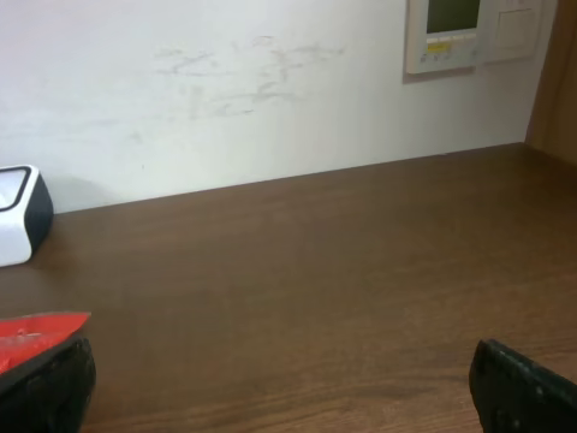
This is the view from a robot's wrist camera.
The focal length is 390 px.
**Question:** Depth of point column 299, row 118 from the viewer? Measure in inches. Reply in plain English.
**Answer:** Estimated at 24.0 in.

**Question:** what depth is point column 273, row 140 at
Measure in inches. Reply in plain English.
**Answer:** The camera is 24.3 in from point column 273, row 140.

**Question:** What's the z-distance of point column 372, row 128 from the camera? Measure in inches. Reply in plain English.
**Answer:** Its depth is about 25.3 in.

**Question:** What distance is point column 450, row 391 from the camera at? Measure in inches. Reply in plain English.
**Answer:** 10.9 in from the camera.

